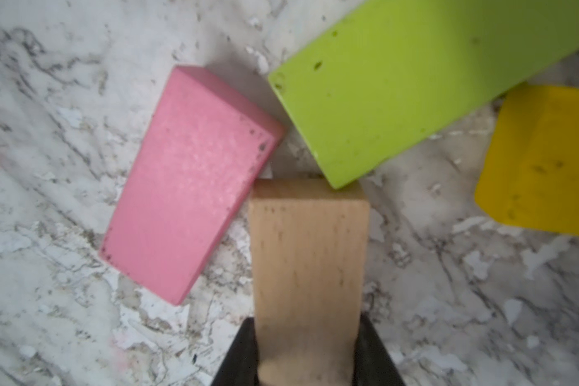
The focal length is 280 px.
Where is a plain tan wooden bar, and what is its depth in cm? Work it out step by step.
Pixel: (325, 295)
Edge pixels: (254, 302), (360, 302)
Apparent size = 360 - 254 = 106 px
Real size ≈ 2.8 cm
Distance = focal length × real size / apparent size = 280 × 2.8 / 106 = 7.4 cm
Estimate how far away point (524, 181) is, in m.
0.062
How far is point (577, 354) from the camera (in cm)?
9.0
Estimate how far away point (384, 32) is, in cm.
5.6
